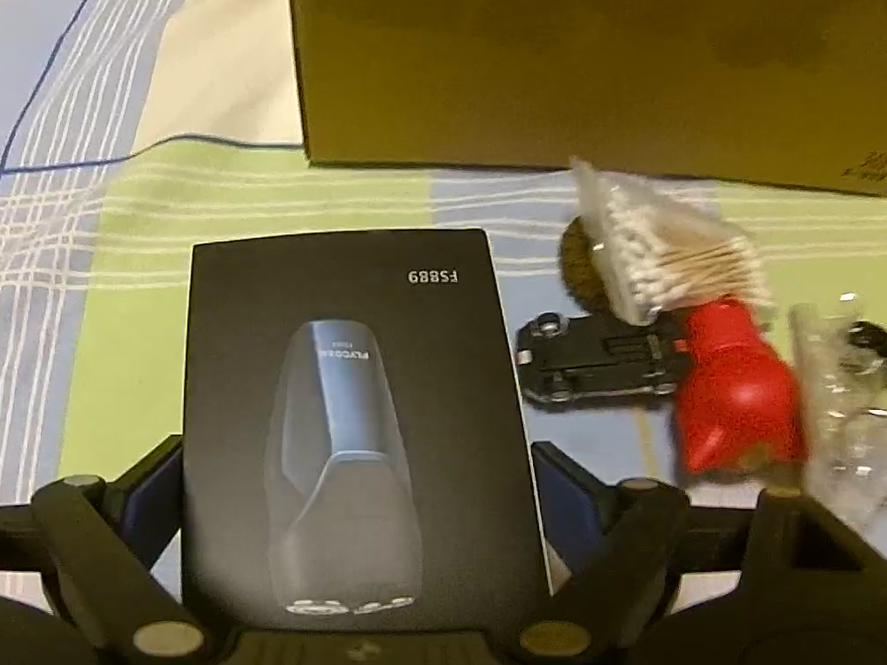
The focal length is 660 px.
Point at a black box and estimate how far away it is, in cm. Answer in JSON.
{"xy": [358, 475], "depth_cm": 13.0}
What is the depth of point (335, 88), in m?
0.256
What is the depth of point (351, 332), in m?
0.150
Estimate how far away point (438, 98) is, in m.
0.258
